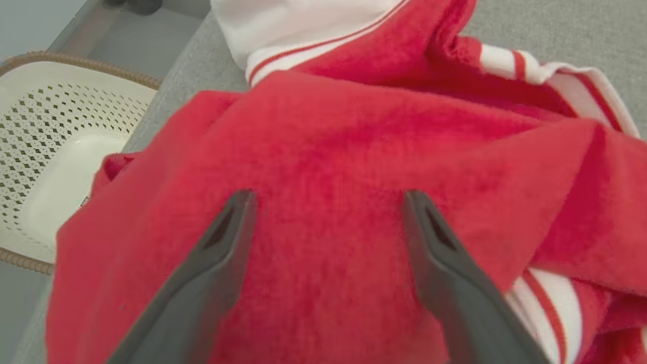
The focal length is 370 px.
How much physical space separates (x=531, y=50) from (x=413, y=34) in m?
0.093

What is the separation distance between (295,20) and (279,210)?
88 mm

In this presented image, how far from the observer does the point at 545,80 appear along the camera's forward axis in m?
0.135

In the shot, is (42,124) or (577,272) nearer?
(577,272)

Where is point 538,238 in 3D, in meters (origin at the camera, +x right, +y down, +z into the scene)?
(0.060, 0.016, 0.104)

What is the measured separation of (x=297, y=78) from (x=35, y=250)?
46.5 cm

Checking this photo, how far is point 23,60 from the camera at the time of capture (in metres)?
0.452

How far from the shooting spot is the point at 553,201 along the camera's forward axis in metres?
0.104

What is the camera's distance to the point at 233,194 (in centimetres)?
9.6

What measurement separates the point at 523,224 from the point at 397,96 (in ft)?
0.164

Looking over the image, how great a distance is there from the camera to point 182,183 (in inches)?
3.84

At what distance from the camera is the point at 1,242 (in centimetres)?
39.9

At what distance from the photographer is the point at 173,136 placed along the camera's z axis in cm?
11.2

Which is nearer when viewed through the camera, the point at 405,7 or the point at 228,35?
the point at 405,7

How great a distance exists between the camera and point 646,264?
103 millimetres

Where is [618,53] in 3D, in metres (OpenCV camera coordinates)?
(0.153, -0.067, 0.190)

